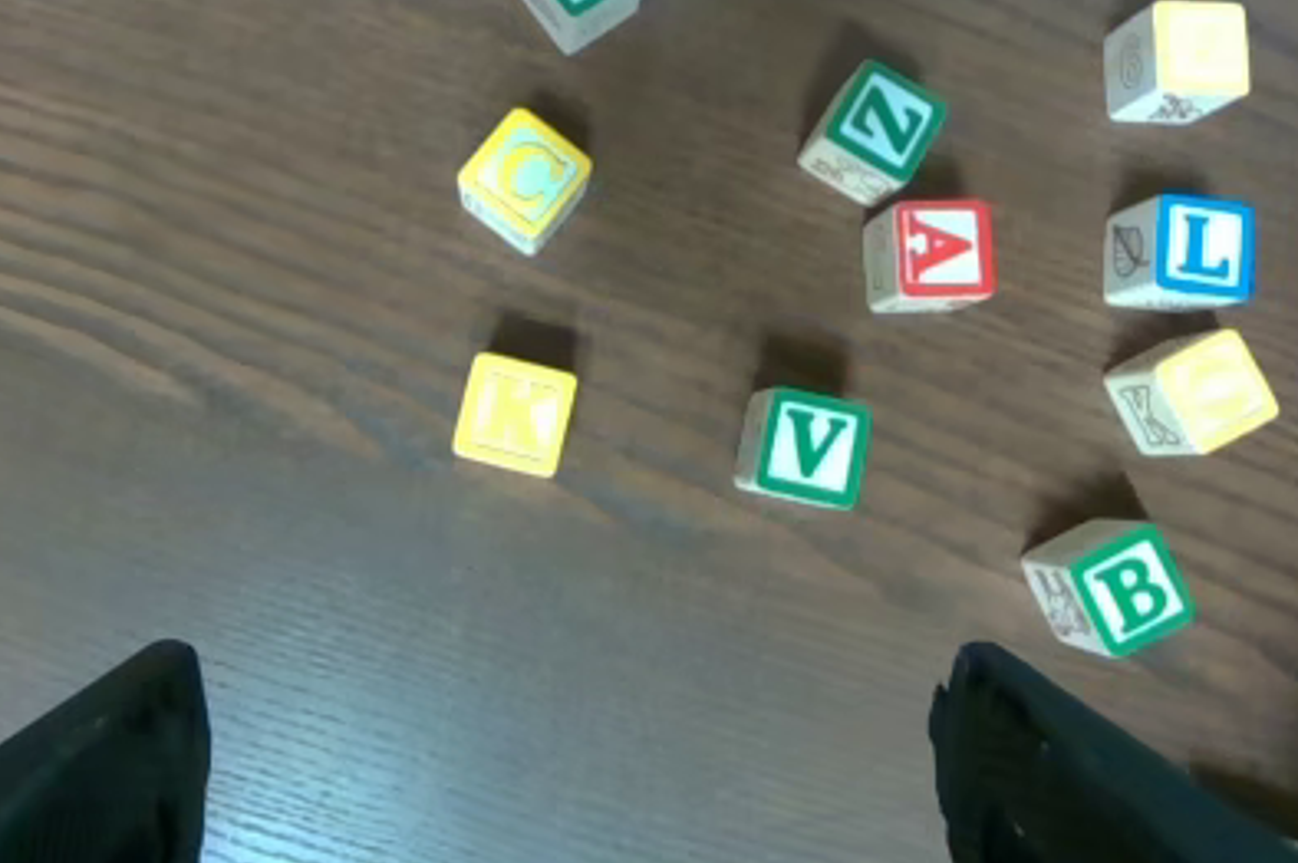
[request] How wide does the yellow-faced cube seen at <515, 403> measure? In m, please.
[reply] 0.030 m
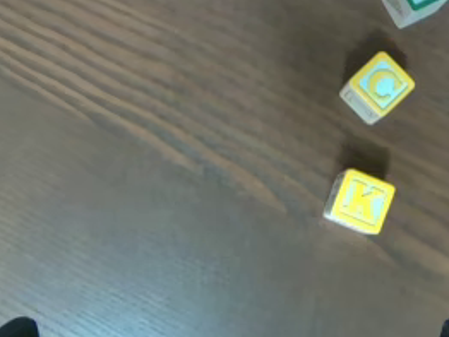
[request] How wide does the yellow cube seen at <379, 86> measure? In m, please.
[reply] 0.037 m
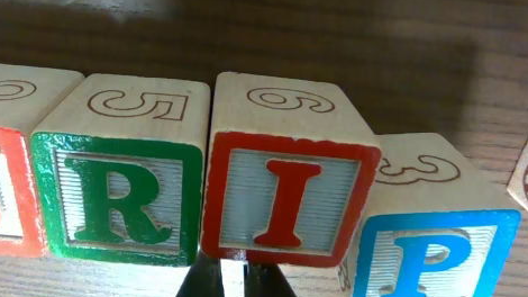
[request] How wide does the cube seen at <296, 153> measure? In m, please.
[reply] 0.029 m
